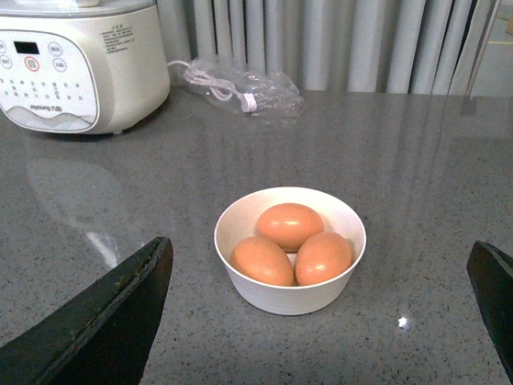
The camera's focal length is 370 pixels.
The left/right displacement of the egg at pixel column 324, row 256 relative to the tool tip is 0.8 inches to the right.
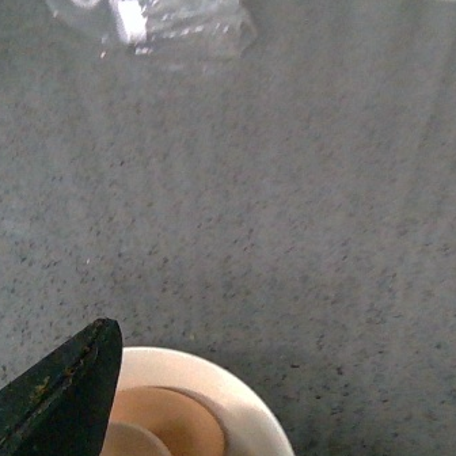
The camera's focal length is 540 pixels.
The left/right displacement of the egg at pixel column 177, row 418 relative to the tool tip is 1.8 inches to the left.
